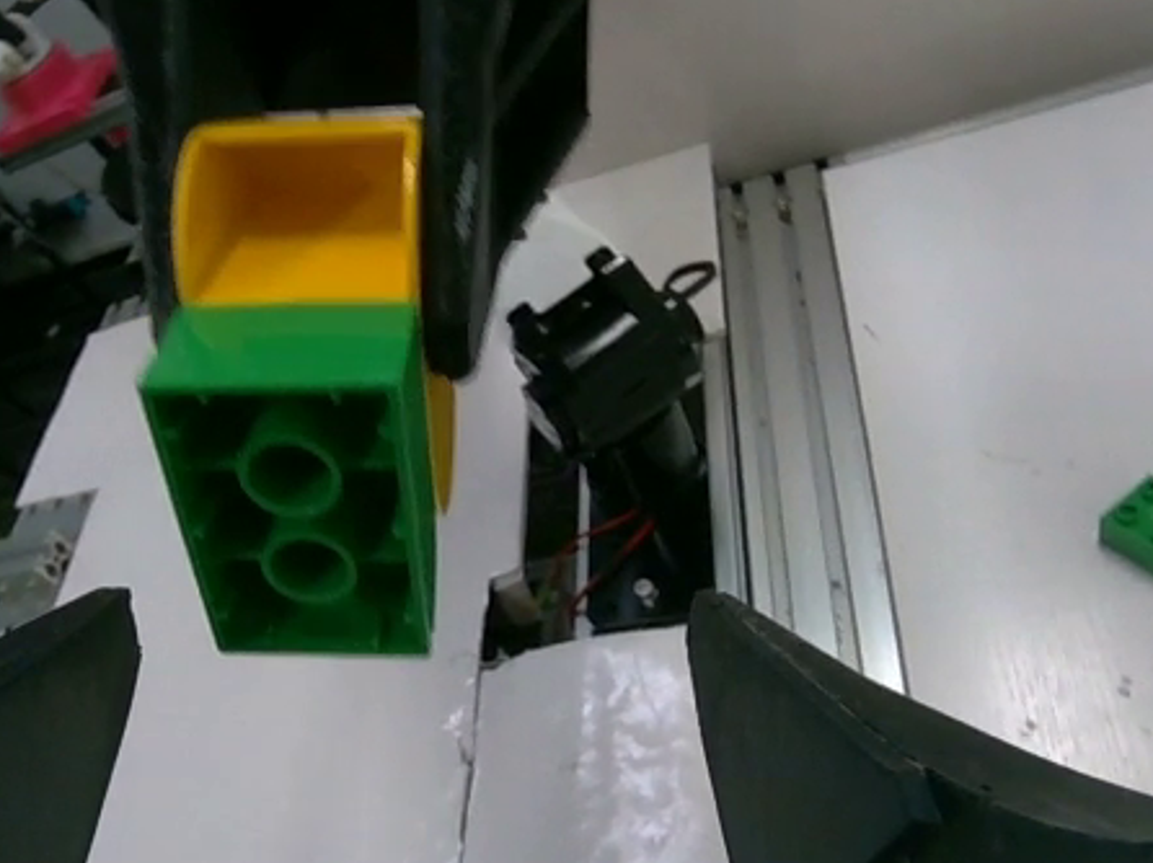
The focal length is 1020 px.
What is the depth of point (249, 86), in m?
0.17
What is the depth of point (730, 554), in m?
0.54
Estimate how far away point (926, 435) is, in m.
0.53
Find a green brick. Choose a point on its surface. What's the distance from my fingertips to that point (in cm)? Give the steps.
Where the fingertips would meet: pixel (409, 611), depth: about 14.9 cm
Green brick: pixel (285, 412), depth: about 12.1 cm
Forward = object depth - fingertip depth = 12.1 - 14.9 = -2.8 cm
Right of the fingertips: about -1.4 cm
Down from the fingertips: about -2.7 cm
Distance = sqrt(forward^2 + right^2 + down^2) = sqrt((-2.8)^2 + (-1.4)^2 + (-2.7)^2) = 4.1 cm
